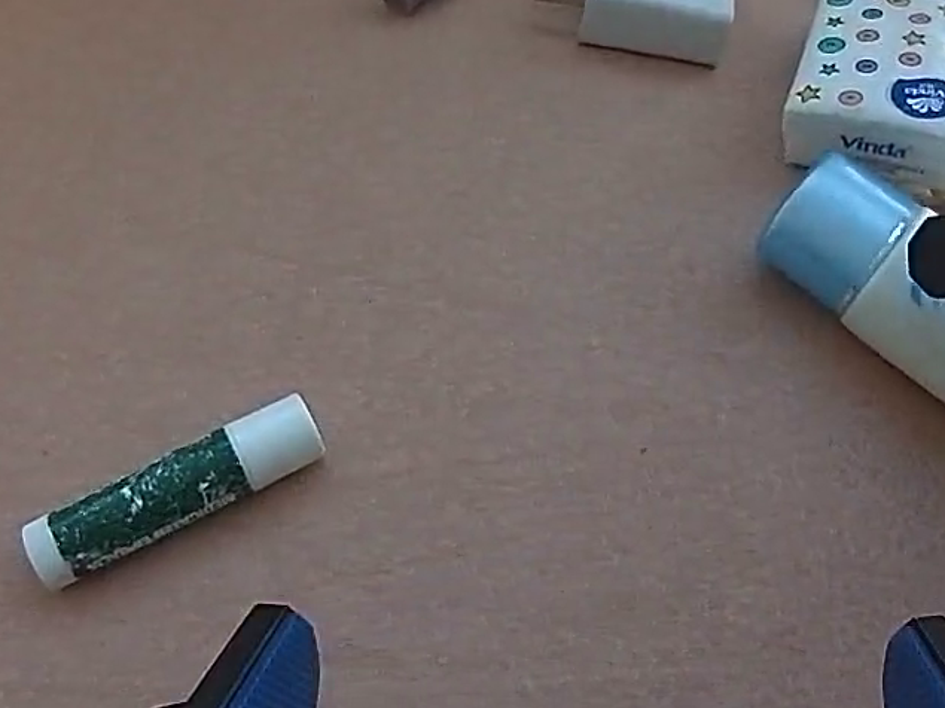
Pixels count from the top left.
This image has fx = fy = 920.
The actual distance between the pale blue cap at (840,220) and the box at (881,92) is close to 0.05 metres.
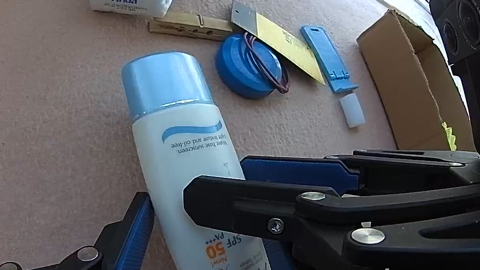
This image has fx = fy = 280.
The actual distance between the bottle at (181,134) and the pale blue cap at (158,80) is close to 0.03 metres.
